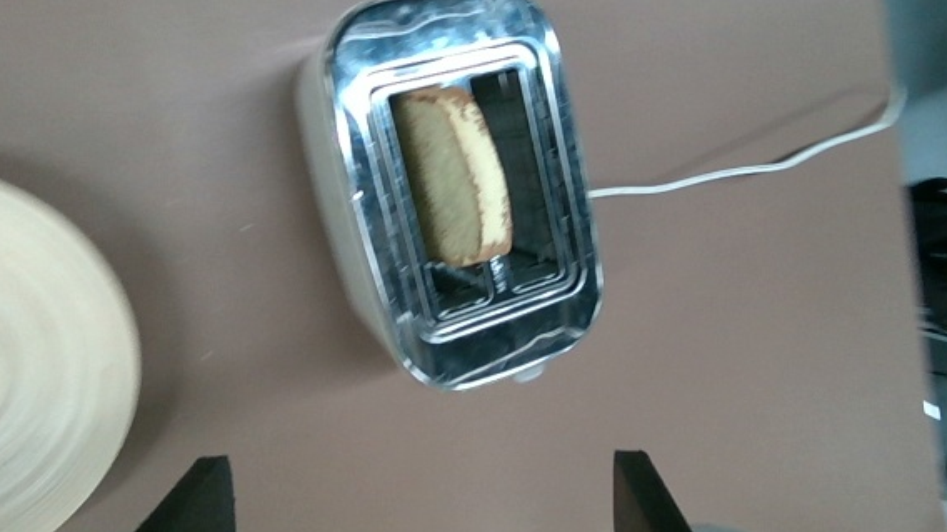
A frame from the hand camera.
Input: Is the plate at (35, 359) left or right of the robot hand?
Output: left
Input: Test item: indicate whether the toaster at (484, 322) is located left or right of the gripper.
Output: right
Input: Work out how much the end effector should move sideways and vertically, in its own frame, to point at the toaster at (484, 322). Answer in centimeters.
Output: 2.4 to the right and 2.8 down
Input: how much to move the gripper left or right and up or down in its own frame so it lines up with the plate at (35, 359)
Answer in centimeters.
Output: 29.7 to the left and 6.8 down
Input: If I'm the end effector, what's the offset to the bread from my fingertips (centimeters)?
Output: 0.7 to the right, 6.2 up and 20.5 forward
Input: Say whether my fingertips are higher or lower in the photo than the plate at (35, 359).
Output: lower
